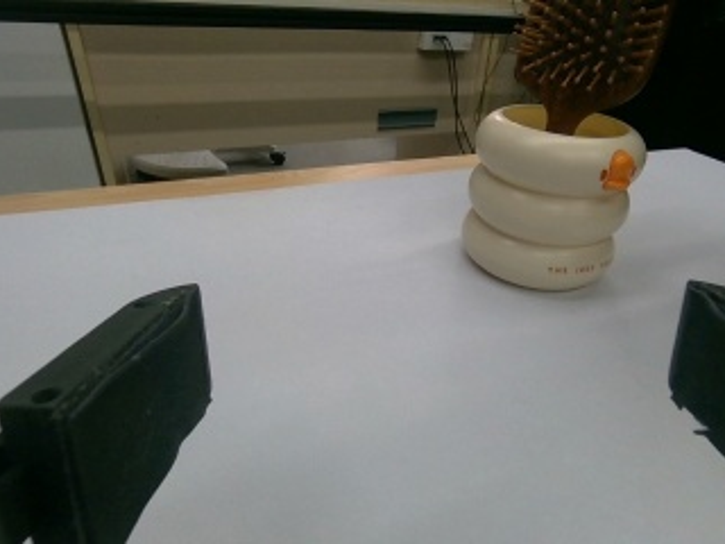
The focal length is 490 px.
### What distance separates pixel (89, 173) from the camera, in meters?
1.312

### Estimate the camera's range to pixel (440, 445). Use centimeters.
20.7

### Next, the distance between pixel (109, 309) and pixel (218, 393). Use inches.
3.9

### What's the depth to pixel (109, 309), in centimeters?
28.4

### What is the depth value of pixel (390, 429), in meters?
0.214

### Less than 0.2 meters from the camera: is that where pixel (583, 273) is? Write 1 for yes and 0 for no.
0

